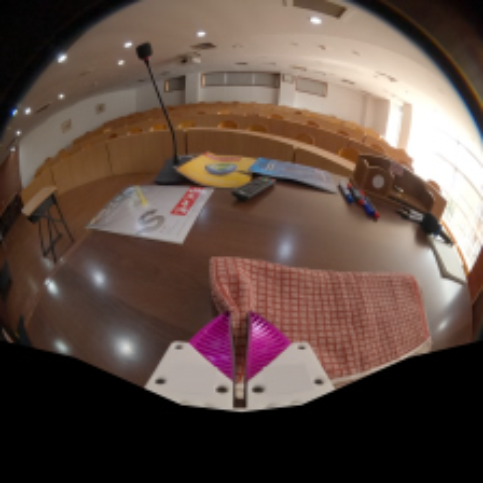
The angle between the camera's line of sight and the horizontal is 41°.
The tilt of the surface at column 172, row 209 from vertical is 89°.
